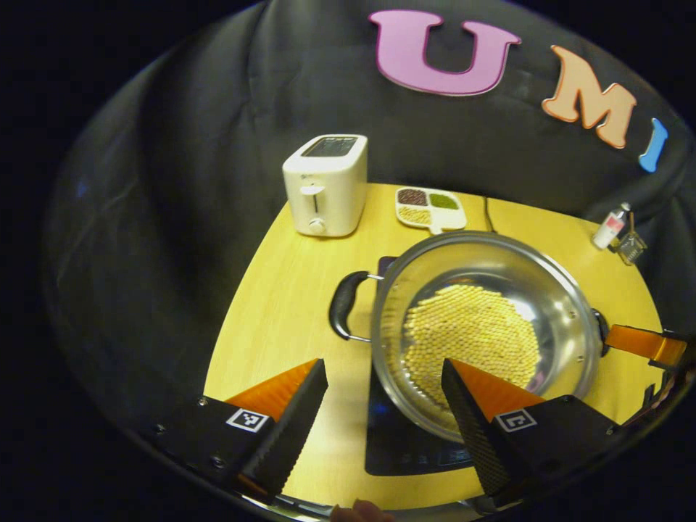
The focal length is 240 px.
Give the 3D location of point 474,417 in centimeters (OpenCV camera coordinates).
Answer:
(5.0, 7.5, 6.5)

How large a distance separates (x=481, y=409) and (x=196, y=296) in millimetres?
629

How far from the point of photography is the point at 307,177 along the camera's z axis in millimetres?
325

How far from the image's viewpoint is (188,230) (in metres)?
0.445

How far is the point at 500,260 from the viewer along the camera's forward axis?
0.250 m

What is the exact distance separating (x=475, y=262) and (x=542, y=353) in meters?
0.168

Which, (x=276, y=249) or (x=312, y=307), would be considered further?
(x=276, y=249)

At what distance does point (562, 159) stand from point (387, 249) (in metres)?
0.550

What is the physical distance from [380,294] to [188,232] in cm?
48.2

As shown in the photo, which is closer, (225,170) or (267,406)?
(267,406)

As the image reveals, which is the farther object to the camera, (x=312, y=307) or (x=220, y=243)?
(x=220, y=243)

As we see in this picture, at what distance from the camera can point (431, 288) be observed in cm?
26.9

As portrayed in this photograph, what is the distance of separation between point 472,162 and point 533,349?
0.482 meters

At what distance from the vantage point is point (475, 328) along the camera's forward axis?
0.769 ft

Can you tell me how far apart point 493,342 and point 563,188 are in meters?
0.588

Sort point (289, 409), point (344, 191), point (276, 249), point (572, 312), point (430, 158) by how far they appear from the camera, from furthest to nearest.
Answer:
point (430, 158) > point (276, 249) > point (344, 191) > point (572, 312) > point (289, 409)

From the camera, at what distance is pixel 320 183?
1.083ft

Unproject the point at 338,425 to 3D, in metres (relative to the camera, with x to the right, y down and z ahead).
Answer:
(-0.019, 0.206, 0.196)

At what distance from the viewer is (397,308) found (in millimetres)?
231

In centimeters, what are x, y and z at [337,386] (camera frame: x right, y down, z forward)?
(-1.8, 16.5, 23.4)

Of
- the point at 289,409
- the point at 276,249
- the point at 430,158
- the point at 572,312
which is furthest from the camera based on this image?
the point at 430,158

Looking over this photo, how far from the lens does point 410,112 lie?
38.6cm

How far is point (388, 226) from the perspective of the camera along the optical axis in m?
0.441
